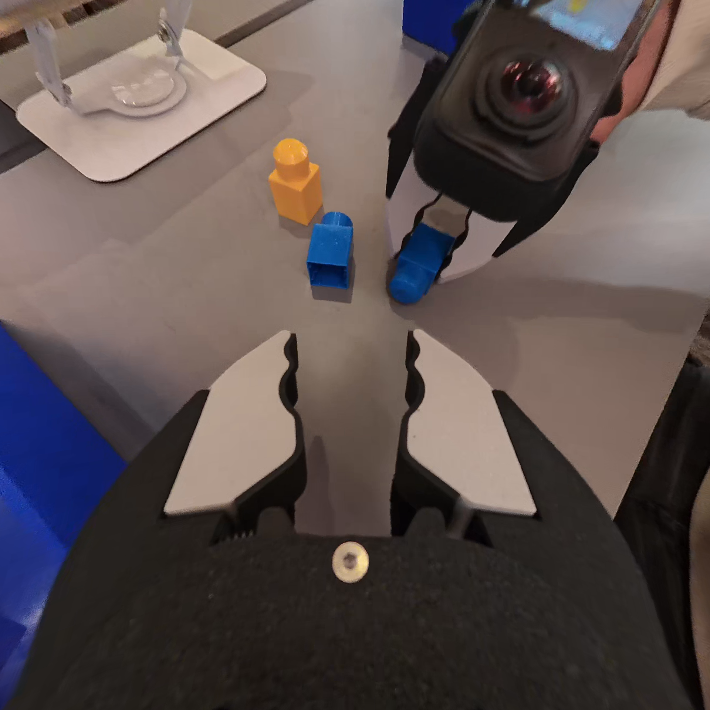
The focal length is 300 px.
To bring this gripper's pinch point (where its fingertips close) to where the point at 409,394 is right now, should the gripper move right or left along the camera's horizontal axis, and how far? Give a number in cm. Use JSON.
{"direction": "right", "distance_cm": 2.1}

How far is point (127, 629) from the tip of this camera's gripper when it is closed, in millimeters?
116

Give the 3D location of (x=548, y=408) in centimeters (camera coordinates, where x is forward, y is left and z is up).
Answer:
(21.8, -14.1, -3.9)

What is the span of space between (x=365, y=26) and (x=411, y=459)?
554 millimetres

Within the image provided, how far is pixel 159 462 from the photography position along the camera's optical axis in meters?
0.070

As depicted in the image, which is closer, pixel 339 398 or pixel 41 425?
pixel 41 425

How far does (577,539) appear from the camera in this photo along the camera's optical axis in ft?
0.183

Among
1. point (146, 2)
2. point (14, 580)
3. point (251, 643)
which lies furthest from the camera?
point (146, 2)

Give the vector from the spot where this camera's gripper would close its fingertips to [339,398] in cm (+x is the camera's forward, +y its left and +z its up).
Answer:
(7.3, 1.0, -4.1)

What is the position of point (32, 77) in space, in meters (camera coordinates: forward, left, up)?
(0.335, 0.362, 0.312)

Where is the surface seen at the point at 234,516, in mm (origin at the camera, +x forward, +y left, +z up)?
(62, 25, -33)

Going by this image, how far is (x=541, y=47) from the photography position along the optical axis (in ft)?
0.236

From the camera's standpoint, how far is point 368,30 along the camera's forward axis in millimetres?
387

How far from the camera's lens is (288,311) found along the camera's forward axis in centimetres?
24.1

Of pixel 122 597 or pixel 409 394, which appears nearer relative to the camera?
pixel 122 597

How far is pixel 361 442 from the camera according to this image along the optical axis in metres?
0.206

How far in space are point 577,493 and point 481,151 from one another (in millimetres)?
86

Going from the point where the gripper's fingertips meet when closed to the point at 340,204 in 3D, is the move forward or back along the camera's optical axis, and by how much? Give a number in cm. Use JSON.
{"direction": "forward", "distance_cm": 13.8}

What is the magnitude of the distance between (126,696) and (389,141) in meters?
0.390

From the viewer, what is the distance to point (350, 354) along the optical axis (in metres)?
0.229

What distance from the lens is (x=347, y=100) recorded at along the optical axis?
33.6cm

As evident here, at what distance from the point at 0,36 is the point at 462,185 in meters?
0.296

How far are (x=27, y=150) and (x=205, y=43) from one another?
0.236 metres

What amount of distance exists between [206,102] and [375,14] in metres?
0.275

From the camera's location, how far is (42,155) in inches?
11.59

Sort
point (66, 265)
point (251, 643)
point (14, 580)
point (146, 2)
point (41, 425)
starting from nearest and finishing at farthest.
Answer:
1. point (251, 643)
2. point (41, 425)
3. point (14, 580)
4. point (66, 265)
5. point (146, 2)
